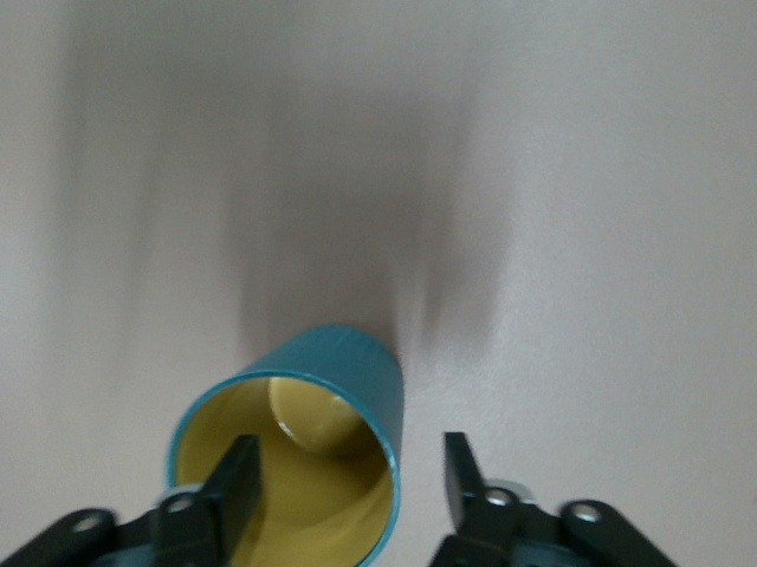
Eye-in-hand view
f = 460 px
How far forward must the end effector still travel before its fingertips draw even with the cup? Give it in inches. 2.9
Please check if the fingers are aligned to the cup within 2 inches. yes
